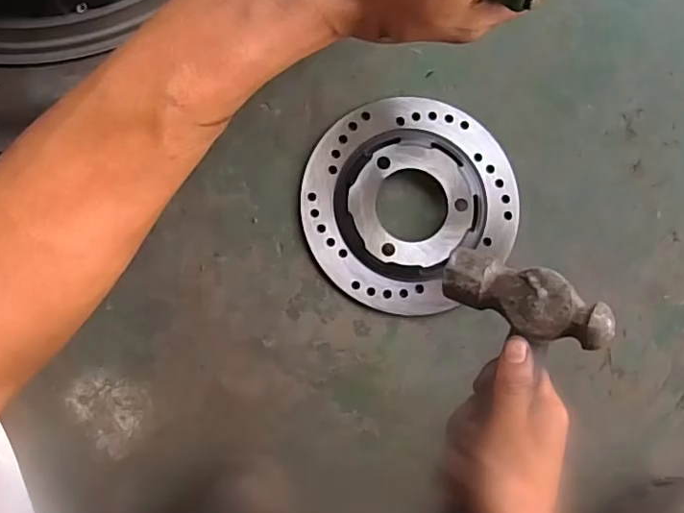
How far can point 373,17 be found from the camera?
21.6 centimetres

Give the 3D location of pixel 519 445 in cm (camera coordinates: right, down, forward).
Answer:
(10.4, 10.3, 31.5)

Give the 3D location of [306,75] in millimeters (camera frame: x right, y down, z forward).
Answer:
(-25, -152, 476)

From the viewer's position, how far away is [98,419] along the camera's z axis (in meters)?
0.512

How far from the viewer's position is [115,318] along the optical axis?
504 mm

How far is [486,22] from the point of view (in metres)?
0.226

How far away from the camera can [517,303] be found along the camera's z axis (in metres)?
0.351

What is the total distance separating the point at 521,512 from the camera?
30.2 cm

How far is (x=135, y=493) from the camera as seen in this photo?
19.94 inches

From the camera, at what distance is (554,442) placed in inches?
12.82

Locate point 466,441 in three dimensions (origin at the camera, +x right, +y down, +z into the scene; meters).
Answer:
(0.081, 0.113, 0.353)

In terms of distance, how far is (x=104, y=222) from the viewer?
0.212m
